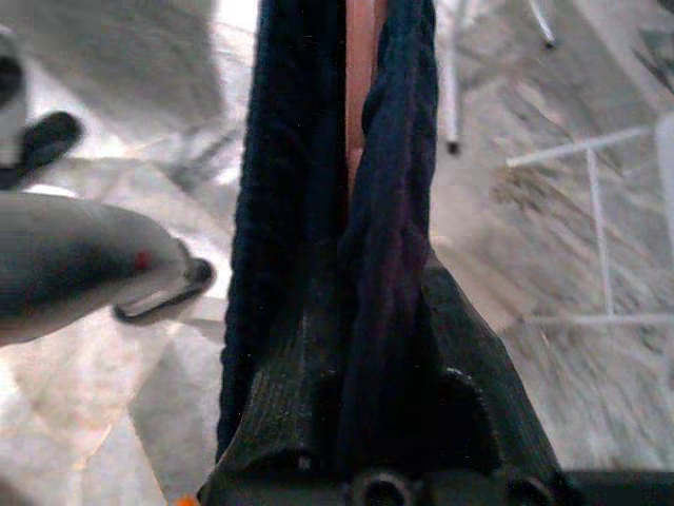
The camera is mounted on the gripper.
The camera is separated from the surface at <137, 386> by seventy-four centimetres.
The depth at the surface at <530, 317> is one hundred two centimetres.
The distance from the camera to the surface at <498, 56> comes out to one hundred eight centimetres.
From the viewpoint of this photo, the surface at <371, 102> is eight centimetres away.
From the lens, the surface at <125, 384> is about seventy-four centimetres away.
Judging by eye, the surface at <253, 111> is ten centimetres from the camera.
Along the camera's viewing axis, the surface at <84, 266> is twenty-four centimetres out.
